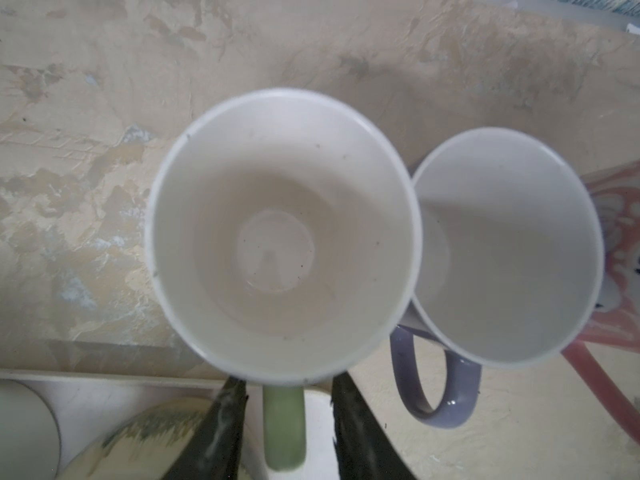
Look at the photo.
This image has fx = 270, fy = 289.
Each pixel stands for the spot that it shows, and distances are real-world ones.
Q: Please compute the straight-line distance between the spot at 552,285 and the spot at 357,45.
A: 188 mm
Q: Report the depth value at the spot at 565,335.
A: 118 mm
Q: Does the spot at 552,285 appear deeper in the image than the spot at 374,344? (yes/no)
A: yes
